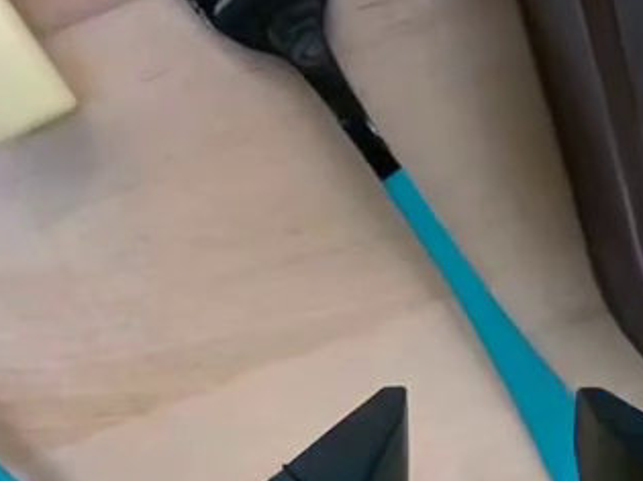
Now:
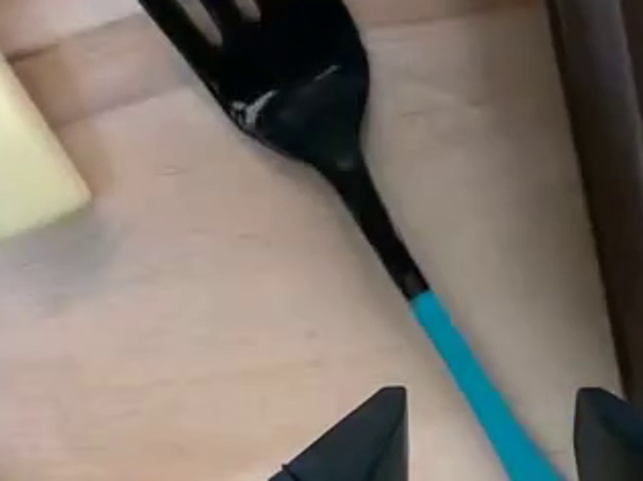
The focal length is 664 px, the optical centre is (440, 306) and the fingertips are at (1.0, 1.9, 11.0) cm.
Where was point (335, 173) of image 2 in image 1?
[306, 67]
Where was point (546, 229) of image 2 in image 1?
[503, 107]
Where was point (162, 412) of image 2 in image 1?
[161, 320]
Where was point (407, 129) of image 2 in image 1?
[366, 20]
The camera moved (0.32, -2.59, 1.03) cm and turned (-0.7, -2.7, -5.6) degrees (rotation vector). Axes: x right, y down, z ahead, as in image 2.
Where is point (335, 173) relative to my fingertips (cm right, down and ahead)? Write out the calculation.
Match in image 1: (306, 67)
Lens distortion: small
Without the rotation = (306, 67) rotated by (0.7, 2.7, 5.6) degrees = (362, 49)
Parallax in y = 49 - 173 = -124 px
Pixels from centre = 49 - 306 = -257 px
Depth = (focal length * move down - pixels from centre * move ahead) / parallax = (664 * (-2.59) - (-257) * 1.03) / (-124) = (-1719.76 - (-264.71)) / (-124) = -1455.05 / (-124) = 11.7 cm
Right of the camera = (x - centre x) * depth / focal length = (335 - 440) * 11.7 / 664 = -1.9 cm
Down from the camera = (y - centre y) * depth / focal length = (173 - 306) * 11.7 / 664 = -2.3 cm
From the fingertips = (right, down, depth) - fingertips = (-1.9, -2.3, 11.7) - (1.0, 1.9, 11.0) = (-2.9, -4.2, 0.7) cm
If I closed now, would that point be between the fingertips? no
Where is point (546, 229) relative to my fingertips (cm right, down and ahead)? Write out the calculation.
Match in image 1: (503, 107)
Lens distortion: small
Without the rotation = (503, 107) rotated by (0.7, 2.7, 5.6) degrees = (555, 106)
Parallax in y = 106 - 229 = -123 px
Pixels from centre = 106 - 306 = -200 px
Depth = (focal length * move down - pixels from centre * move ahead) / parallax = (664 * (-2.59) - (-200) * 1.03) / (-123) = (-1719.76 - (-206)) / (-123) = -1513.76 / (-123) = 12.3 cm
Right of the camera = (x - centre x) * depth / focal length = (546 - 440) * 12.3 / 664 = 2.0 cm
Down from the camera = (y - centre y) * depth / focal length = (229 - 306) * 12.3 / 664 = -1.4 cm
From the fingertips = (right, down, depth) - fingertips = (2.0, -1.4, 12.3) - (1.0, 1.9, 11.0) = (1.0, -3.3, 1.3) cm
If I closed now, would that point be between the fingertips? no
